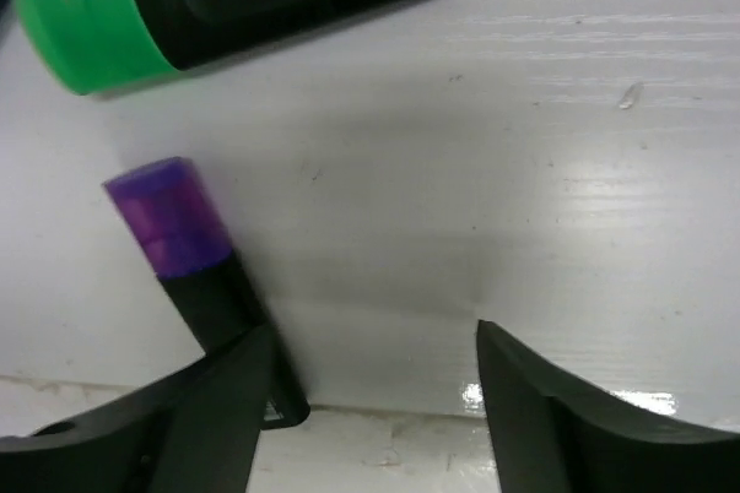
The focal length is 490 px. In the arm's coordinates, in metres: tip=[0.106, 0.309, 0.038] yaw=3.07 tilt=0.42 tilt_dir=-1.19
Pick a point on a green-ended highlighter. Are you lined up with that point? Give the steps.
Green-ended highlighter: at (107, 31)
Where the gripper would land: (383, 310)
Gap right in the image ≈ -0.060 m
Gap up in the image ≈ 0.084 m
Image right, in the arm's axes = (cos(yaw), sin(yaw)) = (cos(3.07), sin(3.07)) = (-0.997, 0.072)
Image up, in the arm's axes = (-sin(yaw), cos(yaw)) = (-0.072, -0.997)
Move = gap right × image right + gap up × image up = -0.060 × (-0.997, 0.072) + 0.084 × (-0.072, -0.997) = (0.054, -0.088) m
Target = tip + move = (0.106, 0.309) + (0.054, -0.088) = (0.160, 0.221) m
Distance to move = √(0.054² + (-0.088)²) = 0.103 m
Lined up (within 0.02 m)? 0.103 ≥ 0.02, so no
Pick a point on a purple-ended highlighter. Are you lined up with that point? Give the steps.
Purple-ended highlighter: at (161, 199)
Where the gripper would land: (383, 310)
Gap right in the image ≈ -0.062 m
Gap up in the image ≈ 0.040 m
Image right, in the arm's axes = (cos(yaw), sin(yaw)) = (cos(3.07), sin(3.07)) = (-0.997, 0.072)
Image up, in the arm's axes = (-sin(yaw), cos(yaw)) = (-0.072, -0.997)
Move = gap right × image right + gap up × image up = -0.062 × (-0.997, 0.072) + 0.040 × (-0.072, -0.997) = (0.059, -0.044) m
Target = tip + move = (0.106, 0.309) + (0.059, -0.044) = (0.165, 0.265) m
Distance to move = √(0.059² + (-0.044)²) = 0.074 m
Lined up (within 0.02 m)? 0.074 ≥ 0.02, so no
